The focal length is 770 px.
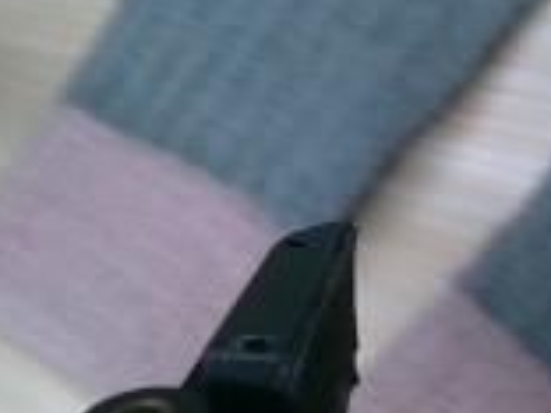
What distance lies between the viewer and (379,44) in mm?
168

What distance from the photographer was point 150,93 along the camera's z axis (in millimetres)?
195

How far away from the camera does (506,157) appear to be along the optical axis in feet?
0.52

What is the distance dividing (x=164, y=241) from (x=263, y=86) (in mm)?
41

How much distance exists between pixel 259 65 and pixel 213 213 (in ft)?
0.12

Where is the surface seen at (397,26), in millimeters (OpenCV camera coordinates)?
(27, -40, 168)

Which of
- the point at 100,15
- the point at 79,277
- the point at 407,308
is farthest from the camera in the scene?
the point at 100,15

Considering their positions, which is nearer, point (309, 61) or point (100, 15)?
point (309, 61)

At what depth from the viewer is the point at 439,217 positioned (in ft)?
0.53

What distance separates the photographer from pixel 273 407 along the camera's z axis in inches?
2.48

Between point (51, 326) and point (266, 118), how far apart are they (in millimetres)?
65

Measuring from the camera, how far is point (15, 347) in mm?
211

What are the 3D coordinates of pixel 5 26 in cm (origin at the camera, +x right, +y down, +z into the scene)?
(-7.7, -5.3, 25.0)

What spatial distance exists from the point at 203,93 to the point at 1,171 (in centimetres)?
7.5

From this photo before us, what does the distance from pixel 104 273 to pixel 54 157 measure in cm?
3.6

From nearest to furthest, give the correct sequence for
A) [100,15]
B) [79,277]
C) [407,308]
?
[407,308]
[79,277]
[100,15]

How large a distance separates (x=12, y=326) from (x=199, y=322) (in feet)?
0.16

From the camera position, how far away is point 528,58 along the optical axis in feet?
0.53

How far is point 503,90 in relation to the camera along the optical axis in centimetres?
16.2

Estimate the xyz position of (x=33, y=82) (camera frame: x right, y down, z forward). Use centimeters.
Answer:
(-6.6, -3.5, 23.7)

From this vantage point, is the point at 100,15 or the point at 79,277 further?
the point at 100,15

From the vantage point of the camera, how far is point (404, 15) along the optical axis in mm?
168
